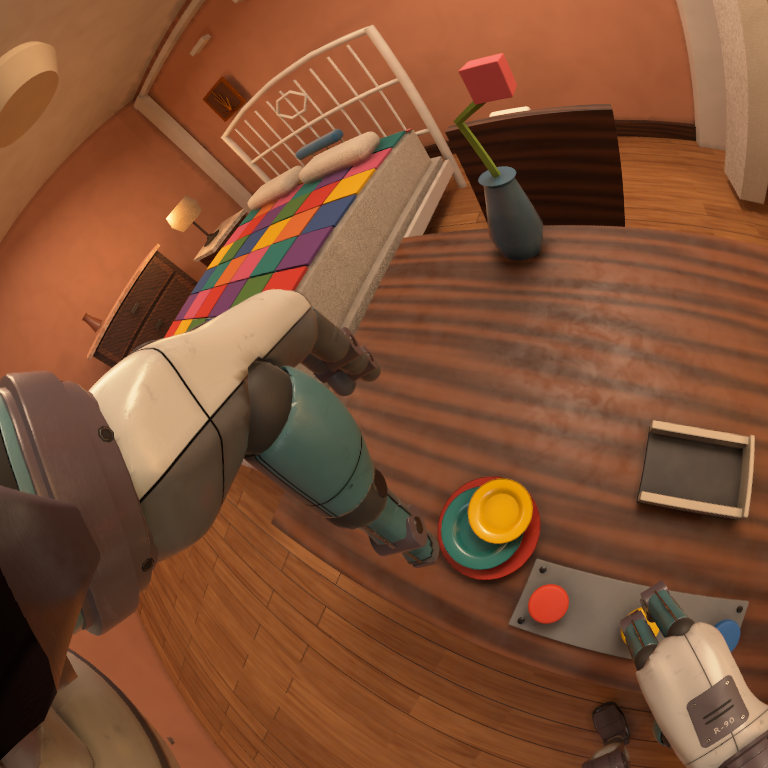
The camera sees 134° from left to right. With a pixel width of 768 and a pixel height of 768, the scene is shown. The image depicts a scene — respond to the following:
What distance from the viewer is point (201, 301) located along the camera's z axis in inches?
78.73

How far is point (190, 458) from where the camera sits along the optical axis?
0.064m

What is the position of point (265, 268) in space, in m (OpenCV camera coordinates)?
(-0.623, -0.608, 1.580)

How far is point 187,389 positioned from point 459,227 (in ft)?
7.122

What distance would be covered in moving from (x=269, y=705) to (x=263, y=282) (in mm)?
2229

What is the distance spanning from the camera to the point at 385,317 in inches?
28.94

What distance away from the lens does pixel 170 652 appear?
59.88 inches

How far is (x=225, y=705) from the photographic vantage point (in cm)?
113.0

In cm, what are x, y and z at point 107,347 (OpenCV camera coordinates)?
(-277.3, -36.6, 246.3)

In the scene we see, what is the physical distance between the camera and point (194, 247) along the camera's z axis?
3.850 metres

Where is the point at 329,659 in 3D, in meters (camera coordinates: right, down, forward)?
(-0.241, 1.218, 1.080)

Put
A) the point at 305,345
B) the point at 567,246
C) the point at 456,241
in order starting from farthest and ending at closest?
the point at 456,241, the point at 567,246, the point at 305,345

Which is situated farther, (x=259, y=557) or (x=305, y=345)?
(x=259, y=557)

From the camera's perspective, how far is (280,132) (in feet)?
9.274

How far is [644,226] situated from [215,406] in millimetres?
2003

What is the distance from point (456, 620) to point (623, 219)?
101.7 centimetres

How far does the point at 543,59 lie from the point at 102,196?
4907mm

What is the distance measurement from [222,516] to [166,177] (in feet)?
14.553

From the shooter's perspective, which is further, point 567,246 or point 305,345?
point 567,246

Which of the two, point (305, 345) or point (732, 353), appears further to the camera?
point (732, 353)

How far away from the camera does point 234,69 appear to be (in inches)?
79.55

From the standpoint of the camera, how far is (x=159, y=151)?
9.826ft

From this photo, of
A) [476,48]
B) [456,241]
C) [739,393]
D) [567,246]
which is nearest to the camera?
[739,393]
